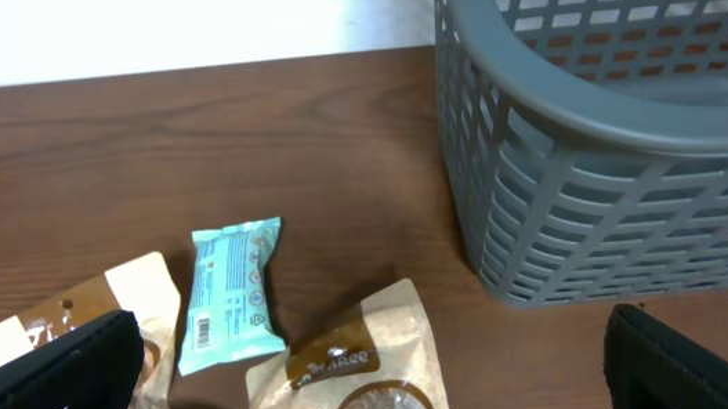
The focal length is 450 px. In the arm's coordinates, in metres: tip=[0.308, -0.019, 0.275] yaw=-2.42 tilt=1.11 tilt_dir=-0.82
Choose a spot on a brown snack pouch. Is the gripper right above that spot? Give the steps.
Brown snack pouch: pixel (354, 377)
Going straight down, the gripper lands: below the picture
Error right in the picture ~ -0.012 m
Error up in the picture ~ 0.050 m
Picture right, in the arm's axes = (cos(yaw), sin(yaw)) = (cos(-2.42), sin(-2.42)) = (-0.751, -0.661)
Picture up, in the arm's axes = (-sin(yaw), cos(yaw)) = (0.661, -0.751)
Move = error right * picture right + error up * picture up = -0.012 * (-0.751, -0.661) + 0.050 * (0.661, -0.751) = (0.042, -0.030) m
Goal = tip + move = (0.308, -0.019) + (0.042, -0.030) = (0.350, -0.049) m
Distance to move = sqrt(0.042**2 + (-0.030)**2) = 0.052 m
Lined up (within 0.02 m)? 0.052 >= 0.02, so no
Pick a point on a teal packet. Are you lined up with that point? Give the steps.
Teal packet: pixel (228, 336)
Going straight down, the gripper lands: below the picture
Error right in the picture ~ -0.112 m
Error up in the picture ~ 0.086 m
Picture right, in the arm's axes = (cos(yaw), sin(yaw)) = (cos(-2.42), sin(-2.42)) = (-0.751, -0.661)
Picture up, in the arm's axes = (-sin(yaw), cos(yaw)) = (0.661, -0.751)
Move = error right * picture right + error up * picture up = -0.112 * (-0.751, -0.661) + 0.086 * (0.661, -0.751) = (0.141, 0.009) m
Goal = tip + move = (0.308, -0.019) + (0.141, 0.009) = (0.449, -0.010) m
Distance to move = sqrt(0.141**2 + 0.009**2) = 0.141 m
Lined up (within 0.02 m)? 0.141 >= 0.02, so no
